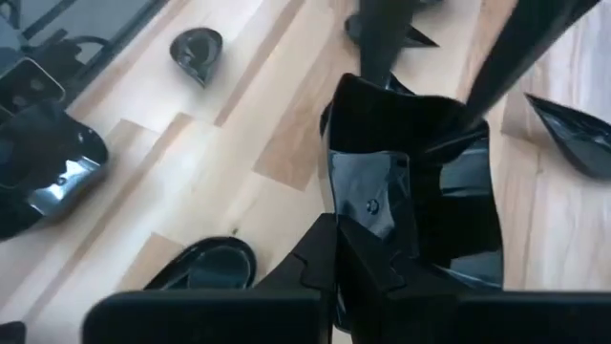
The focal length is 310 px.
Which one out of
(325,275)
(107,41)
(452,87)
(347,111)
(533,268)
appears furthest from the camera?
(107,41)

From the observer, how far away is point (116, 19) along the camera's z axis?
33.0 centimetres

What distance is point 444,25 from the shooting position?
32.3cm

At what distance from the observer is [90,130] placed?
9.06 inches

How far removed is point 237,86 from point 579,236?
0.298 metres

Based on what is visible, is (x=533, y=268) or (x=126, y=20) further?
(x=126, y=20)

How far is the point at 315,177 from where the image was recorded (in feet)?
0.810

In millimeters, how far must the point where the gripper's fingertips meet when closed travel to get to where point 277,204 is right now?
132

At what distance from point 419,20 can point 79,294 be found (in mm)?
386

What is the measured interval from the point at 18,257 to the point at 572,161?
0.427m

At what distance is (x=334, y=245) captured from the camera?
0.081 meters

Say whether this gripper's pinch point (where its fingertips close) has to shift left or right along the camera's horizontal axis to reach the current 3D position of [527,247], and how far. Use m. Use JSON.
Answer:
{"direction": "right", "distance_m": 0.148}

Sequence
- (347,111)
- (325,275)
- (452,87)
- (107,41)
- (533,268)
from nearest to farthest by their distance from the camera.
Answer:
(325,275), (347,111), (533,268), (452,87), (107,41)

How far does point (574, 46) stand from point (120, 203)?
0.442 metres

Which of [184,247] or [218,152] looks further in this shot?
[218,152]

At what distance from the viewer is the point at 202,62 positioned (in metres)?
0.287

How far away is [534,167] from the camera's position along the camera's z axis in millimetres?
248

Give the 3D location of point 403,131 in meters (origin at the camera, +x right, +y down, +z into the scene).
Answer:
(0.040, -0.017, 0.128)

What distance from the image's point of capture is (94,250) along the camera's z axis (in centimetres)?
22.3

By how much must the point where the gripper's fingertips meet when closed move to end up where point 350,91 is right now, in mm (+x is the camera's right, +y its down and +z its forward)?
(7, -51, 12)

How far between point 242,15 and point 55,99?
195 millimetres

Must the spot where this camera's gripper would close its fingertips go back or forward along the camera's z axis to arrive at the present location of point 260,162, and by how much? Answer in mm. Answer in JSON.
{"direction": "forward", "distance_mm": 144}

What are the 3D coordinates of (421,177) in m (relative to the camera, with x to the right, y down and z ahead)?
(0.050, 0.002, 0.133)

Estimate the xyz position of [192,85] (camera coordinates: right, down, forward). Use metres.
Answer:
(-0.106, -0.083, 0.291)

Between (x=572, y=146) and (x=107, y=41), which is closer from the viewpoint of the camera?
(x=572, y=146)

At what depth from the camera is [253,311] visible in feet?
0.117

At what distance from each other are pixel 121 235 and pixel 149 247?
0.081 ft
